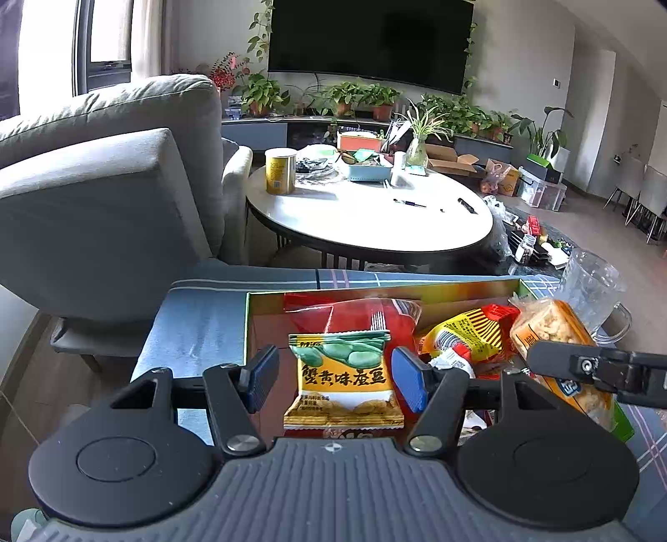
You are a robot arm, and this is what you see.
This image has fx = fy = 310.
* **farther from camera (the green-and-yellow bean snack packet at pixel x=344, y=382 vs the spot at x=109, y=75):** spot at x=109, y=75
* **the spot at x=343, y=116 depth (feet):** 7
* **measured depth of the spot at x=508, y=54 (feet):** 6
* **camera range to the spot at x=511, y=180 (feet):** 7
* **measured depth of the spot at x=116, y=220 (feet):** 1
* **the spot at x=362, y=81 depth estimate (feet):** 7
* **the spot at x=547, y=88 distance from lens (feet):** 7
